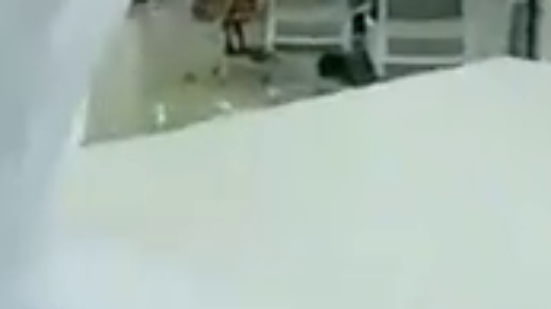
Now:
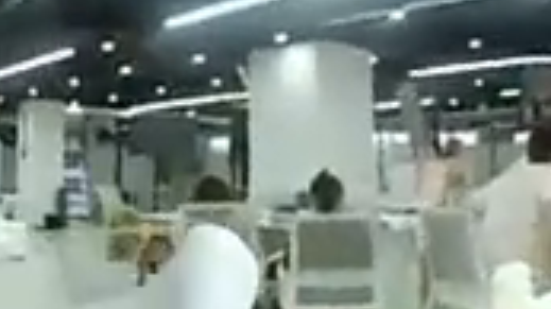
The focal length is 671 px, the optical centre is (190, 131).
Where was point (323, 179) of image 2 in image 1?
out of view
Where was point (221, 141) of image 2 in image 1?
out of view
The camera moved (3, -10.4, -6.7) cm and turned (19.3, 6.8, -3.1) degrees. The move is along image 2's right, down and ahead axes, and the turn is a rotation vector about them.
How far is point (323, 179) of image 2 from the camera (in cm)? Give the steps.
Same point in image 1: out of view, so can't triangulate
Depth ≈ 328.4 cm
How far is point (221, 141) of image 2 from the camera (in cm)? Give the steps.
Same point in image 1: out of view, so can't triangulate
Depth ≈ 546.0 cm
